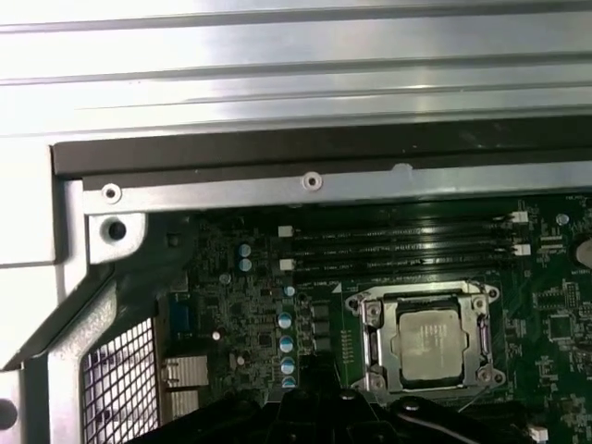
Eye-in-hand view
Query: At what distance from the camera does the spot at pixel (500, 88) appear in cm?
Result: Around 26.9 centimetres.
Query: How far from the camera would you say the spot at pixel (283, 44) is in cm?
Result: Approximately 26.6 centimetres.
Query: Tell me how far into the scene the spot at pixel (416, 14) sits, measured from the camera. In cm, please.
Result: Approximately 26.9 centimetres.
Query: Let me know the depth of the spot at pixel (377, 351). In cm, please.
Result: I'd estimate 23.4 centimetres.
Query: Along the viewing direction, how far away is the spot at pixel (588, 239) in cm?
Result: 23.9 centimetres, roughly.
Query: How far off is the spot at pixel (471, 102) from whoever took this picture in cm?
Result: Roughly 26.8 centimetres from the viewpoint.
